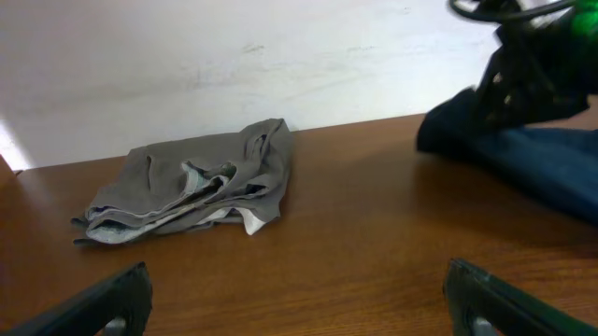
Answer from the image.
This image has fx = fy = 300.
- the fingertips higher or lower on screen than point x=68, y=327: Higher.
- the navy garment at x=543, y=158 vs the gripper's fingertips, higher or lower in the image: Higher.
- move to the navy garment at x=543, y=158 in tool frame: 278 millimetres right, 68 millimetres down, 242 millimetres forward.
